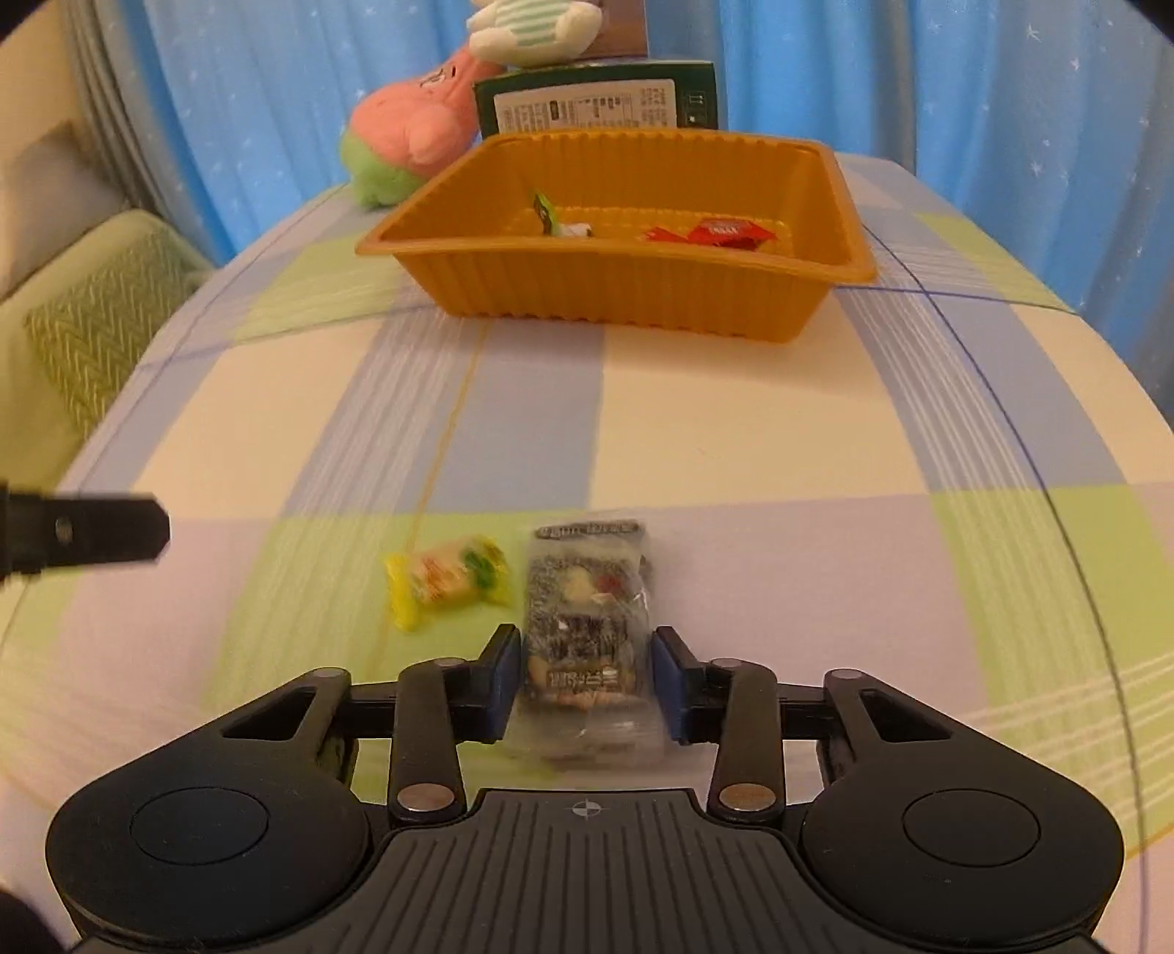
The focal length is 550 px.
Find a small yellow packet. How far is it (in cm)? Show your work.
Position in the image: (454, 574)
Opposite edges: (390, 595), (507, 567)
Apparent size = sqrt((507 - 390)^2 + (595 - 567)^2) = 120 px
Actual size: about 4.5 cm
Distance = focal length * actual size / apparent size = 550 * 4.5 / 120 = 20.6 cm
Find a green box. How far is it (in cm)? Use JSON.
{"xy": [605, 94], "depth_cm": 36.0}
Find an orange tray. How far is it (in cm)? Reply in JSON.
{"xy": [666, 180], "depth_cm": 36.5}
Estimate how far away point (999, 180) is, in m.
0.515
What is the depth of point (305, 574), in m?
0.209
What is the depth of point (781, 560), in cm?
19.3
